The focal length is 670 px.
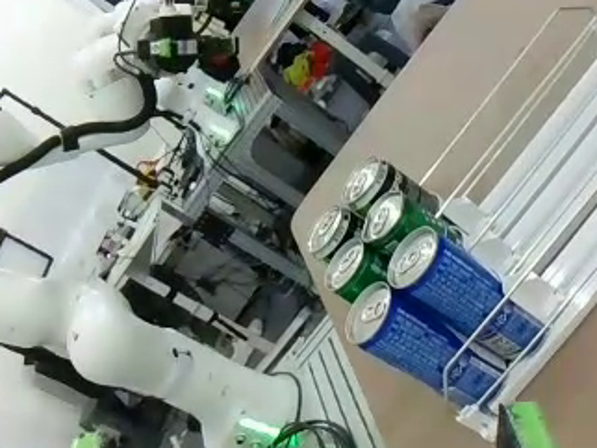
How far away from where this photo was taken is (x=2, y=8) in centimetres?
375.4

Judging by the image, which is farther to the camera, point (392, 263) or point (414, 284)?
point (392, 263)

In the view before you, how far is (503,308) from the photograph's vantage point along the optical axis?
0.48 m

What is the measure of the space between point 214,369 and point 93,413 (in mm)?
2954

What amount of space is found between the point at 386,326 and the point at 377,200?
0.528 ft

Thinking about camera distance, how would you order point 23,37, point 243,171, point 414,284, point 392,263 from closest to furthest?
1. point 414,284
2. point 392,263
3. point 243,171
4. point 23,37

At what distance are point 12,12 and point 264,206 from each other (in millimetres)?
2170

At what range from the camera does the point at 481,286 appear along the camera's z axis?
47.6 centimetres

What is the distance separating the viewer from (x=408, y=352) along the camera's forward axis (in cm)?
48.4

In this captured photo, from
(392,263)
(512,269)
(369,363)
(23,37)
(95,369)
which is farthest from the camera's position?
(23,37)

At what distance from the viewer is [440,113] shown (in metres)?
0.90

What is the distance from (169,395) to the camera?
39.93 inches

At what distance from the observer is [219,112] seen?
2.78 m

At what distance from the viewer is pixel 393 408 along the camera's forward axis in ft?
2.11

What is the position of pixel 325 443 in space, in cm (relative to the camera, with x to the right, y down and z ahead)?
(3.7, 32.0, 94.7)

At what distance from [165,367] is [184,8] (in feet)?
1.78

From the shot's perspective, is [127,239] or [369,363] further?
[127,239]

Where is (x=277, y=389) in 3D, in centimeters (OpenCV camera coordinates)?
(-3.6, 26.9, 107.2)

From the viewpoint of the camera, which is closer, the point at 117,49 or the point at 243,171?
the point at 117,49

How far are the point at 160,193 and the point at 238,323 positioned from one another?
0.89m

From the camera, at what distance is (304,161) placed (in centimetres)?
317.5

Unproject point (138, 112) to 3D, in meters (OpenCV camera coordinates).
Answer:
(-0.251, -0.176, 1.027)

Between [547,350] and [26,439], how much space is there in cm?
335.8
